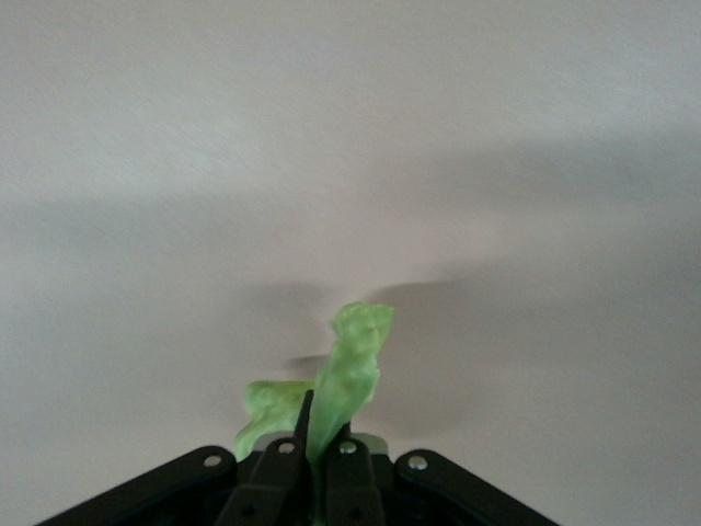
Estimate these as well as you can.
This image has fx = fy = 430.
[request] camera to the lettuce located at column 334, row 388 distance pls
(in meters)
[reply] 0.139 m
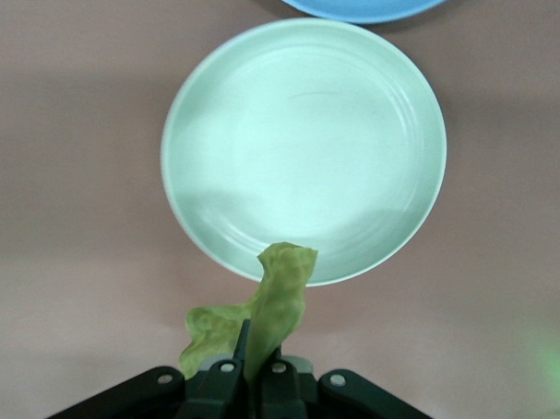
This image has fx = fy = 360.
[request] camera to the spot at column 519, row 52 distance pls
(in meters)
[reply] 0.244 m
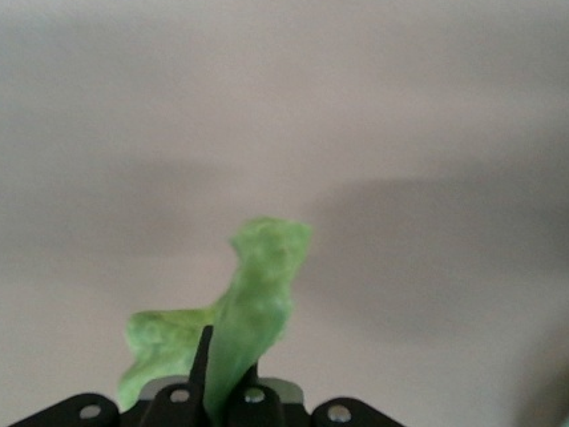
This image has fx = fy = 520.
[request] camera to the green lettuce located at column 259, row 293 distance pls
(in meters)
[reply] 0.142 m
